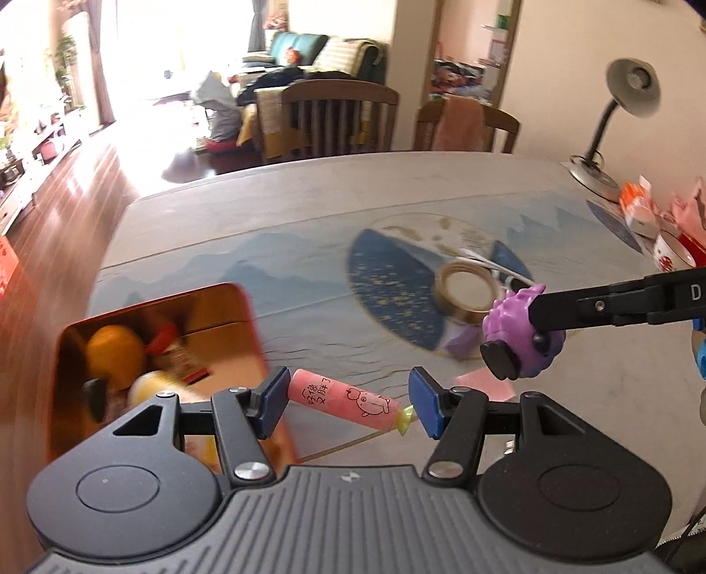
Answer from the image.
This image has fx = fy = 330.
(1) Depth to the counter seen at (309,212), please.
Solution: The camera is 44 cm from the counter seen at (309,212).
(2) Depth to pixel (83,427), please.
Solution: The camera is 20 cm from pixel (83,427).
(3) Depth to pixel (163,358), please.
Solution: The camera is 25 cm from pixel (163,358).
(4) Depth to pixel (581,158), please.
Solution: The camera is 72 cm from pixel (581,158).
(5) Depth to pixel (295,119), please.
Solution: The camera is 111 cm from pixel (295,119).
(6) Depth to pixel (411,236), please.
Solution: The camera is 43 cm from pixel (411,236).
